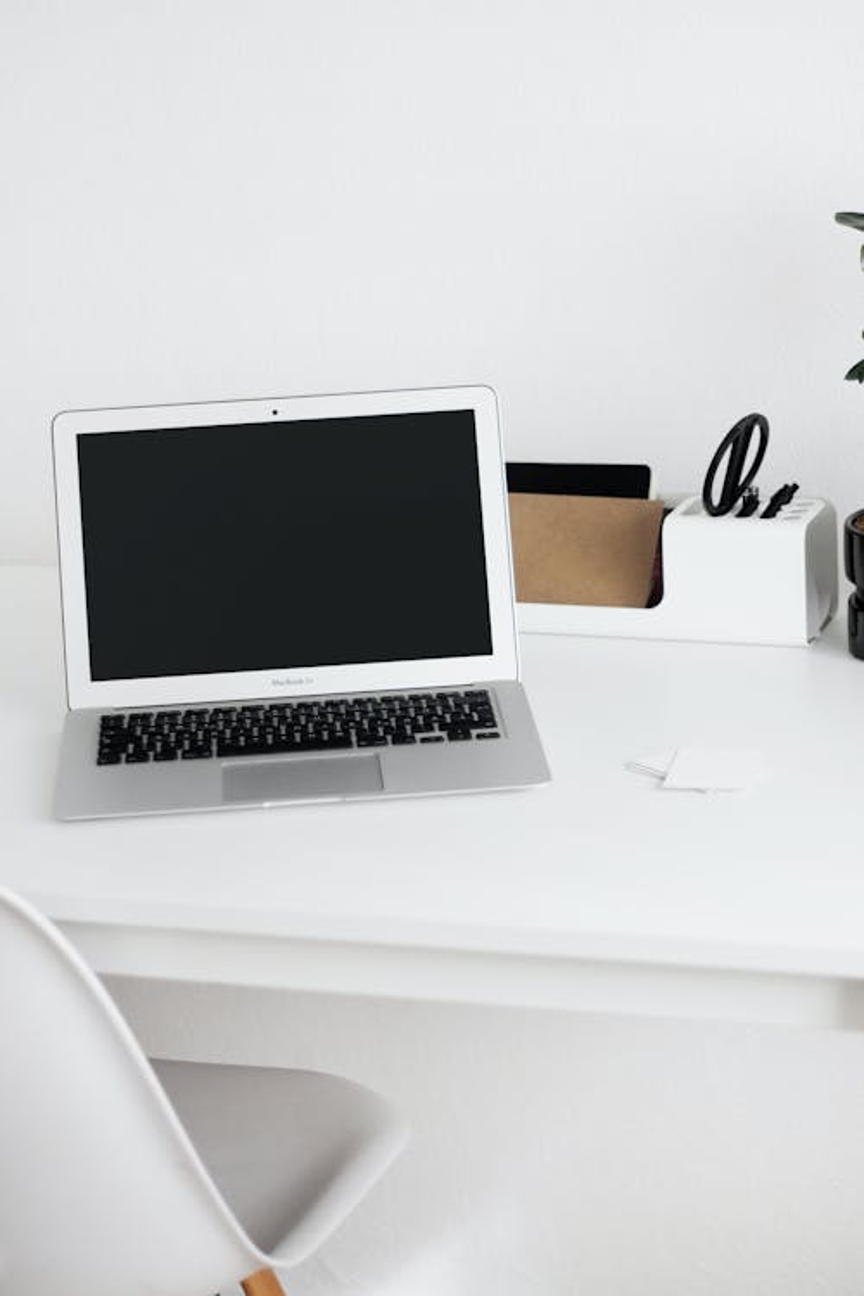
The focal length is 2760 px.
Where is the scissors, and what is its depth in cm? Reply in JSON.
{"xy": [735, 465], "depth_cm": 206.2}
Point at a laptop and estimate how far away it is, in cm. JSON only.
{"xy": [285, 605], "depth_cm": 195.6}
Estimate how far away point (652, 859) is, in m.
1.72
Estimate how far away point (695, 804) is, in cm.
179.5
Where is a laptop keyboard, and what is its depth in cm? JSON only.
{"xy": [294, 726], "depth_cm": 191.8}
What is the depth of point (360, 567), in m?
1.95
